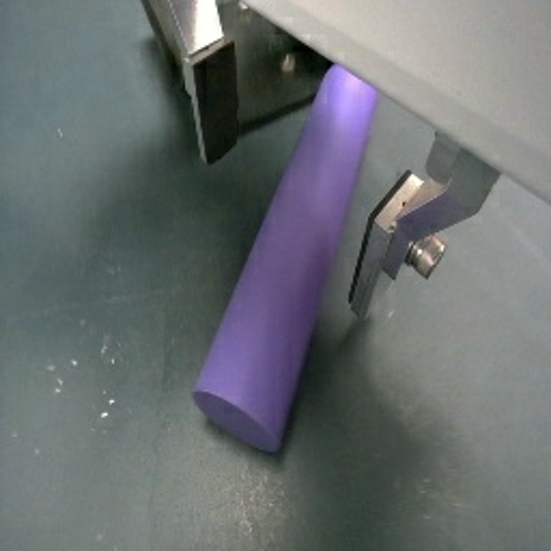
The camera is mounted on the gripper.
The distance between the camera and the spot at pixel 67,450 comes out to 12.9 centimetres.
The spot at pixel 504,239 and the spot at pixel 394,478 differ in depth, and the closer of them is the spot at pixel 394,478.
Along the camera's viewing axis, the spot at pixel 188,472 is 12.3 centimetres out.
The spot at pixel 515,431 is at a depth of 12.3 centimetres.
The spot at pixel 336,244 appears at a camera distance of 14.1 centimetres.
